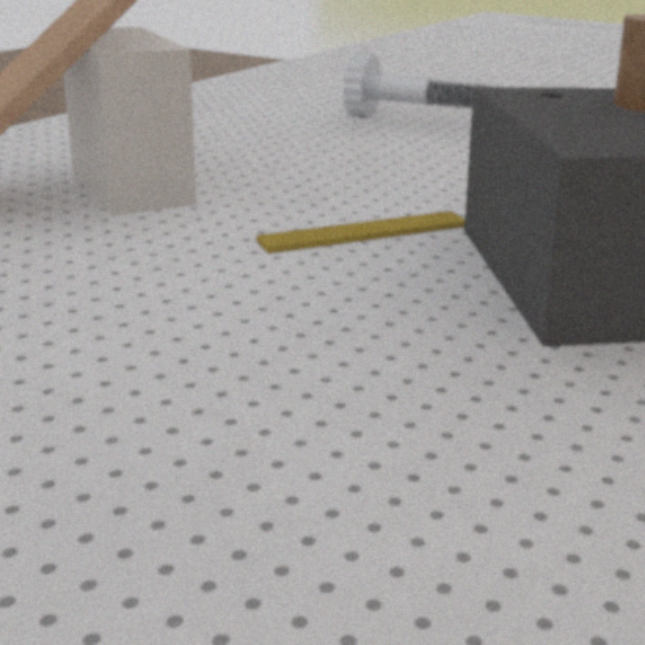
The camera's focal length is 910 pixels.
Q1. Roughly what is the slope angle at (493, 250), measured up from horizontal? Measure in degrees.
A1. 90

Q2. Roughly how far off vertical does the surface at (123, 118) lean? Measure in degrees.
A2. 0

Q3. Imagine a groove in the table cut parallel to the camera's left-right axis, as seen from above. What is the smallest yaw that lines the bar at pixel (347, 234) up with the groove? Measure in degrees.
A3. 22

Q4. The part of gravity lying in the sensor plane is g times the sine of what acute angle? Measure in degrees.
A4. 64

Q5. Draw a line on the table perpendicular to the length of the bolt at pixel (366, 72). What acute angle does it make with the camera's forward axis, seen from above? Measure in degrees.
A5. 22

